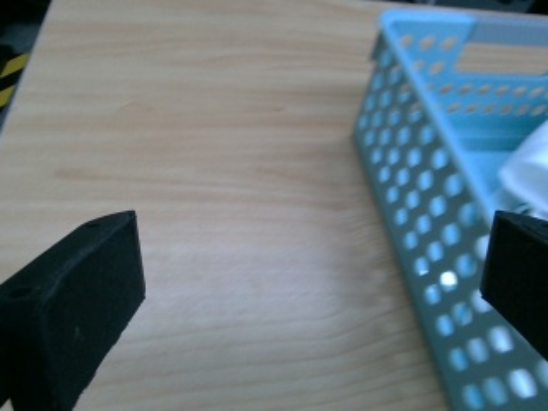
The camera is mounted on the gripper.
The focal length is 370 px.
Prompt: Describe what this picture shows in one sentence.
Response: A slightly blurry view past two black gripper fingers shows a light wood-grain surface with a blue perforated basket on the right that has something white inside.

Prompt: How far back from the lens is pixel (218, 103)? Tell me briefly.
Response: Looks like 26.8 cm.

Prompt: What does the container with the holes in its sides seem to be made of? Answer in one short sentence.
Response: It seems to be made of plastic.

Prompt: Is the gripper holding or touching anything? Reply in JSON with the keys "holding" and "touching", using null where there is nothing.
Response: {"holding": null, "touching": null}

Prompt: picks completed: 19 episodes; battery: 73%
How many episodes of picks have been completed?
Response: 19 episodes

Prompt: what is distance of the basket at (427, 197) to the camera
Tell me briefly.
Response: Maybe 17.4 cm.

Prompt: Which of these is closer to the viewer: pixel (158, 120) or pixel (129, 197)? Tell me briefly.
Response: Pixel (129, 197), it seems.

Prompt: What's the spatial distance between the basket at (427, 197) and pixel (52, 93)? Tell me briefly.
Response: Roughly 24.7 cm.

